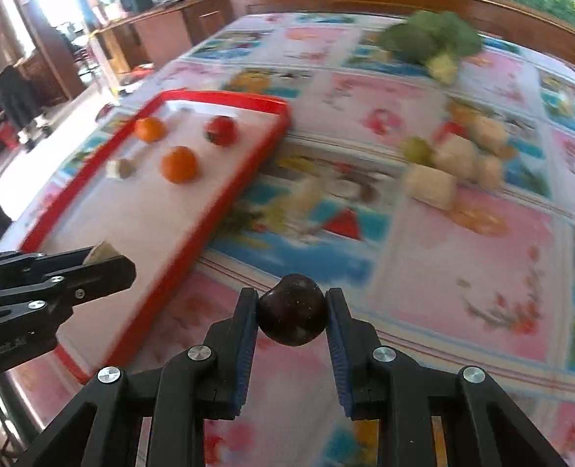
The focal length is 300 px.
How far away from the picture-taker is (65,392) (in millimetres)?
168

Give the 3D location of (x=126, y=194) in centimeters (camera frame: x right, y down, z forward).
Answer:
(-16.5, -3.8, 27.6)

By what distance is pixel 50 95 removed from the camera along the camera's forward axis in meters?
2.690

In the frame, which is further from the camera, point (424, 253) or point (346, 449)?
point (424, 253)

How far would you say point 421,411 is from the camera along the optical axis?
0.184 feet

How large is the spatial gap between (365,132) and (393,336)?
0.189 meters

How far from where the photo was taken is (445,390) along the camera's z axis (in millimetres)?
66

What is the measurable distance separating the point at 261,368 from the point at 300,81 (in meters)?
0.327

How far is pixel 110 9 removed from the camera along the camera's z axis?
1.211 m

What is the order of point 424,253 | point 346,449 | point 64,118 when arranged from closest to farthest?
point 346,449, point 424,253, point 64,118

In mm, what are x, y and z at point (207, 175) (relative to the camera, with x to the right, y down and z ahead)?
(-74, -53, 268)

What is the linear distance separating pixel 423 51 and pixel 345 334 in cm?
35.3

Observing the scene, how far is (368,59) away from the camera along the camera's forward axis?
358 mm

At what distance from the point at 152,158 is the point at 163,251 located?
5.14 inches

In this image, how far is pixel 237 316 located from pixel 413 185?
0.162 metres

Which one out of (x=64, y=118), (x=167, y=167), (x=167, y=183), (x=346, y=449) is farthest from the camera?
(x=64, y=118)

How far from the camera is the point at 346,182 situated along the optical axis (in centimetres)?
23.9

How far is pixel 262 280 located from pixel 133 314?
0.090m

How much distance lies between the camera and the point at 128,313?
0.201 meters

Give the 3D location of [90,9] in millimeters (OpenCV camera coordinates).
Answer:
(-1318, -1460, 1248)

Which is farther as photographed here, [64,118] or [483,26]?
[64,118]

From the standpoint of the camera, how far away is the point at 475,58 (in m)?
0.320

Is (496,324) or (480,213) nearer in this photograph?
(496,324)
